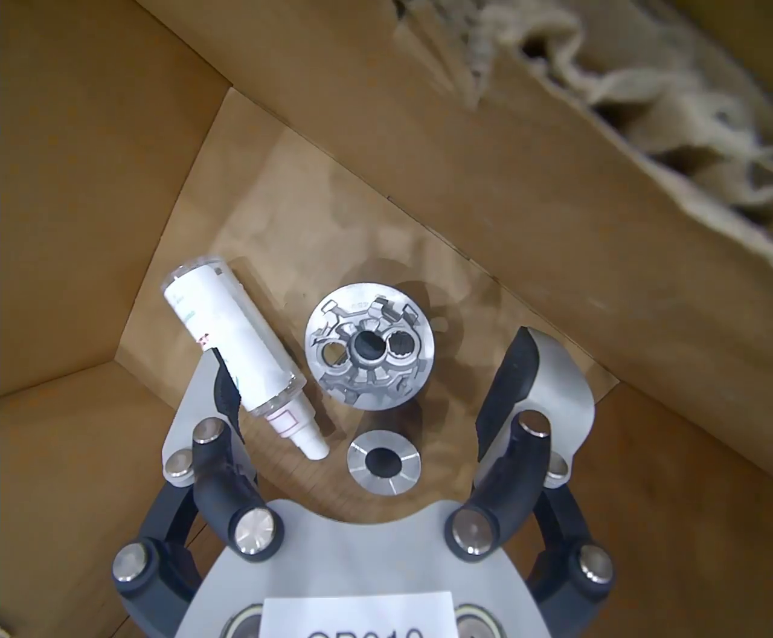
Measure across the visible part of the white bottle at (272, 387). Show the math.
True size ≈ 13.7 cm
Edge pixels: (184, 265), (324, 458)
Size in pixels = √((324 − 184)² + (458 − 265)²) = 238 px
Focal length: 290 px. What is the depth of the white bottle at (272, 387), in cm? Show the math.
Distance = focal length × true size ÷ size in pixels = 290 × 13.7 ÷ 238 = 16.7 cm
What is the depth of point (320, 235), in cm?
17.5
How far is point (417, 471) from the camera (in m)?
0.141
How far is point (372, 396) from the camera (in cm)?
12.7
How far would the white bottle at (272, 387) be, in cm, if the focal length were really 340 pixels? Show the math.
Distance = focal length × true size ÷ size in pixels = 340 × 13.7 ÷ 238 = 19.6 cm
